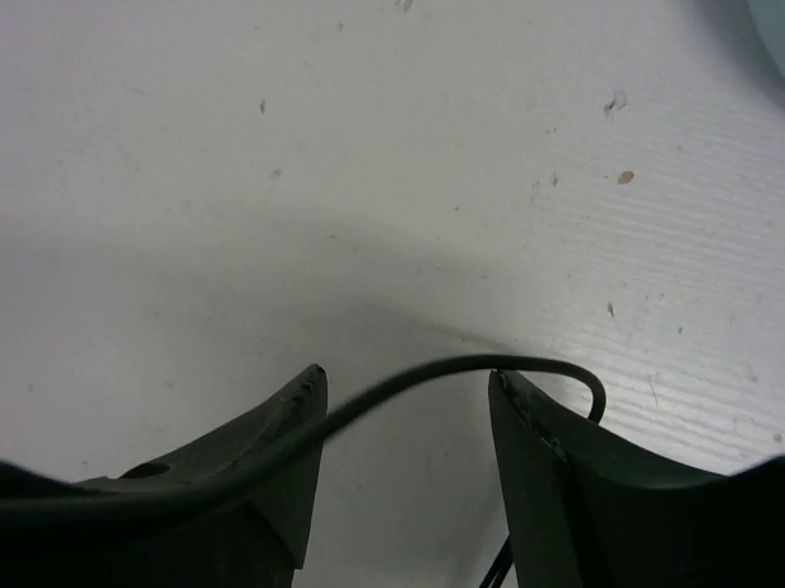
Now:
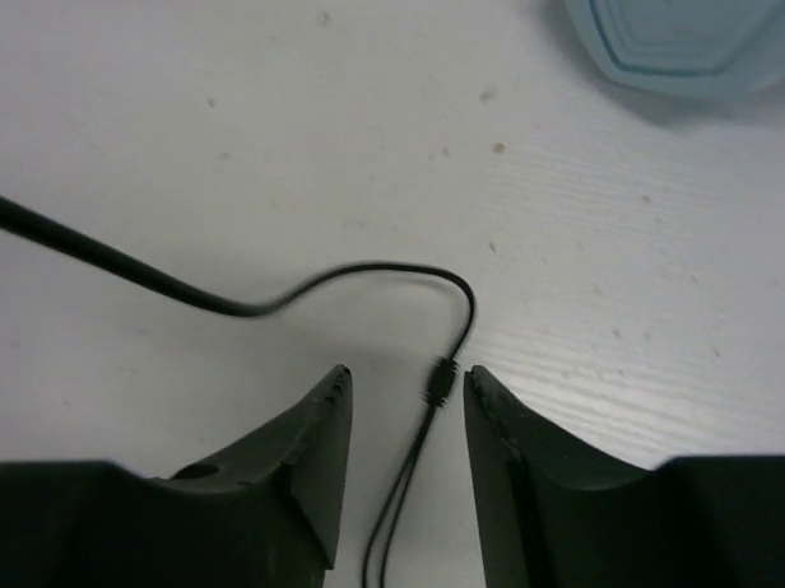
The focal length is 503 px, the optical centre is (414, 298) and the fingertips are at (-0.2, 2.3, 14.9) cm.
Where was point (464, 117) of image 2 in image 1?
[582, 134]
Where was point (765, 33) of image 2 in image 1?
out of view
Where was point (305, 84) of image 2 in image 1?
[377, 84]
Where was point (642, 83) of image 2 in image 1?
out of view
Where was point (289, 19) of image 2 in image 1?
[362, 2]
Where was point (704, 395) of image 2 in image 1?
out of view
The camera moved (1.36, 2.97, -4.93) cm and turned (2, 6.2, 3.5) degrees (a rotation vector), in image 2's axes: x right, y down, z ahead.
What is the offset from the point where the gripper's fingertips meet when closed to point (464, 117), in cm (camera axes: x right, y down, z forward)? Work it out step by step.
Same point in image 1: (582, 134)
Lens distortion: small
Corrected for the turn = (582, 134) rotated by (-2, -6.2, -3.5) degrees = (513, 150)
Shift in x = 513 - 464 = 49 px
Pixels from centre = 513 - 414 = 99 px
Depth = (focal length * move right - pixels from centre * move ahead) / shift = (503 * 1.36 - 99 * (-4.93)) / 49 = (684.08 - (-488.07)) / 49 = 1172.15 / 49 = 23.9 cm
Right of the camera = (x - centre x) * depth / focal length = (464 - 414) * 23.9 / 503 = 2.4 cm
Down from the camera = (y - centre y) * depth / focal length = (117 - 298) * 23.9 / 503 = -8.6 cm
From the fingertips = (right, down, depth) - fingertips = (2.4, -8.6, 23.9) - (-0.2, 2.3, 14.9) = (2.6, -10.9, 9.0) cm
Between the fingers? no
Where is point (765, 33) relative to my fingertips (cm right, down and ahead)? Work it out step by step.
Same point in image 1: out of view, so can't triangulate
Depth by eye ≈ 16.8 cm
Right of the camera ≈ 11.9 cm
Down from the camera ≈ -9.0 cm
From the fingertips = (right, down, depth) - fingertips = (11.9, -9.0, 16.8) - (-0.2, 2.3, 14.9) = (12.1, -11.3, 1.9) cm
Between the fingers? no
